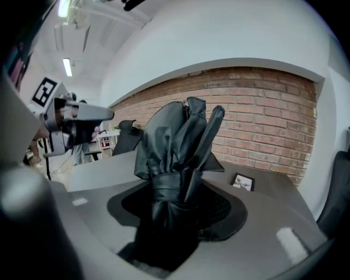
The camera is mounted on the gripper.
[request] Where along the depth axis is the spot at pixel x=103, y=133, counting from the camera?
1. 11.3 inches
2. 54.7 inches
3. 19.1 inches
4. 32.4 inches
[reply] 2
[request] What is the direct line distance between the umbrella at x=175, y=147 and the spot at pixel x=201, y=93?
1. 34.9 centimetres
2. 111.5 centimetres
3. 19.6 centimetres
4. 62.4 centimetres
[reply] 4
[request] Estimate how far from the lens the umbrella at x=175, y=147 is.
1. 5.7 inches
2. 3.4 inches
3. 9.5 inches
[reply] 2
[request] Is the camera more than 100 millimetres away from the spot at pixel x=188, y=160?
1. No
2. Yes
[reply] 1
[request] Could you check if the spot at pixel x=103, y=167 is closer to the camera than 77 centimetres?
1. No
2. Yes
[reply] 2
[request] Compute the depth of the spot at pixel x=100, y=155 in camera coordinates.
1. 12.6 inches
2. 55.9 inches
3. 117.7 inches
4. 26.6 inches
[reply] 2
